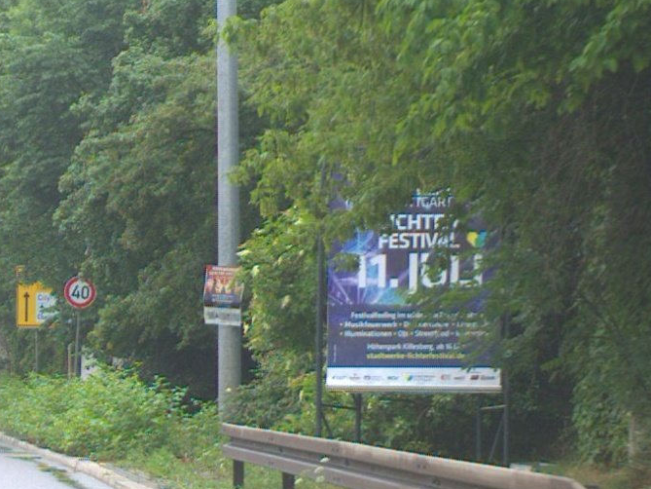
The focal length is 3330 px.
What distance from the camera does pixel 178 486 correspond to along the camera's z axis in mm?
35796

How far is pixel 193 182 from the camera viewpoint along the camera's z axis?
167ft

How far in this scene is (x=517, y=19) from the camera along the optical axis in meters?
18.4

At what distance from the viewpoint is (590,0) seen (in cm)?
1869

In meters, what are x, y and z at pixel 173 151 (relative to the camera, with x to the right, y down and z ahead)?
(-2.34, -1.43, 51.40)

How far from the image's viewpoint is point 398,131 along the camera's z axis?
23641mm

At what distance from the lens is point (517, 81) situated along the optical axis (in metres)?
19.7

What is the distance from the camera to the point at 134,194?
190 feet

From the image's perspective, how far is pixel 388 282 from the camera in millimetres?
33563

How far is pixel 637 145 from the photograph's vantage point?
24220mm
